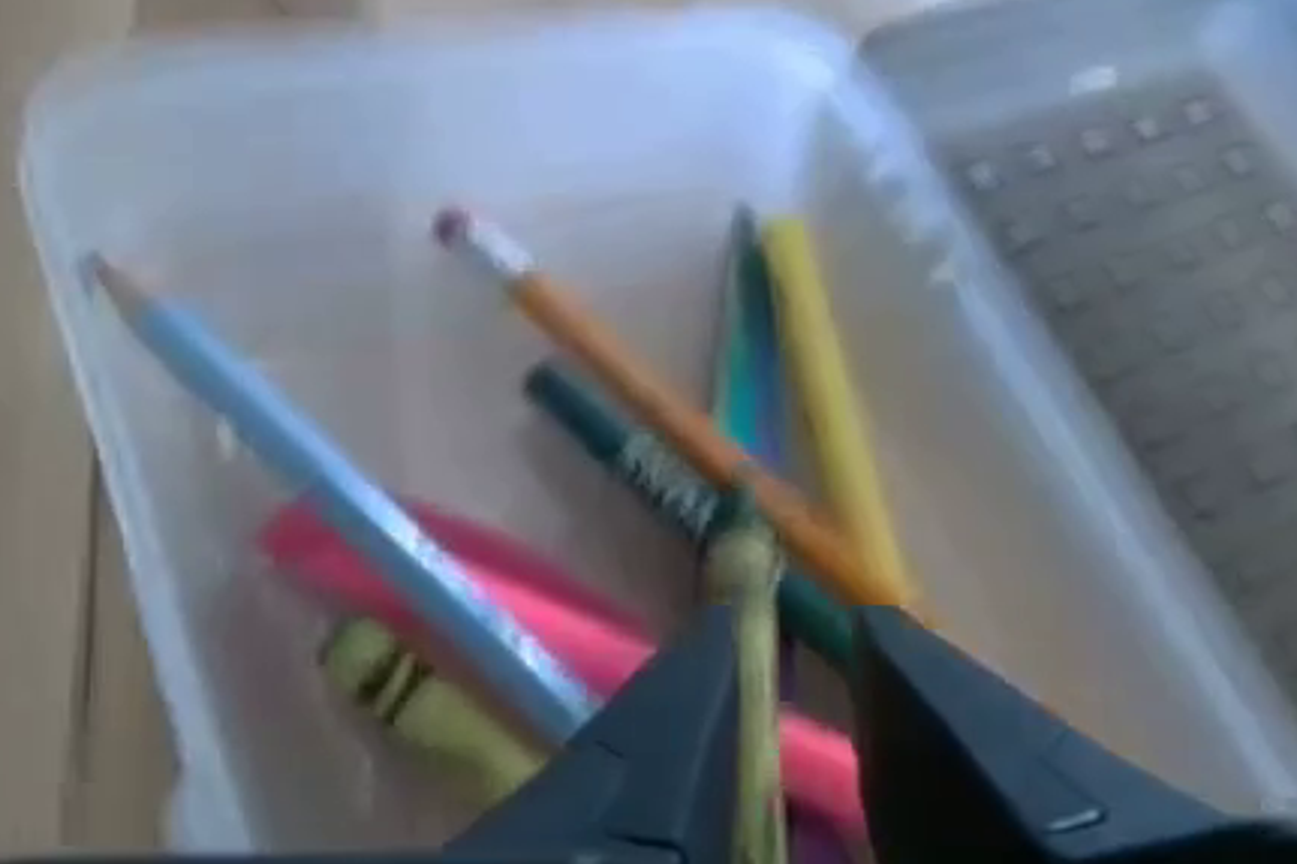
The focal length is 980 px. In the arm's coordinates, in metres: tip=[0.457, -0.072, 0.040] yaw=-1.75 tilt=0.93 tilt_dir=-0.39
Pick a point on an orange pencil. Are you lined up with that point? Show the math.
Orange pencil: pixel (473, 236)
Going straight down, the gripper lands at: (692, 748)
Gap right in the picture ~ -0.043 m
Gap up in the picture ~ 0.083 m
Picture right, in the arm's axes = (cos(yaw), sin(yaw)) = (cos(-1.75), sin(-1.75)) = (-0.178, -0.984)
Picture up, in the arm's axes = (-sin(yaw), cos(yaw)) = (0.984, -0.178)
Move = gap right * picture right + gap up * picture up = -0.043 * (-0.178, -0.984) + 0.083 * (0.984, -0.178) = (0.089, 0.028) m
New position = tip + move = (0.457, -0.072) + (0.089, 0.028) = (0.546, -0.044) m
Length of the move = sqrt(0.089**2 + 0.028**2) = 0.093 m
Lined up (within 0.02 m)? 0.093 >= 0.02, so no
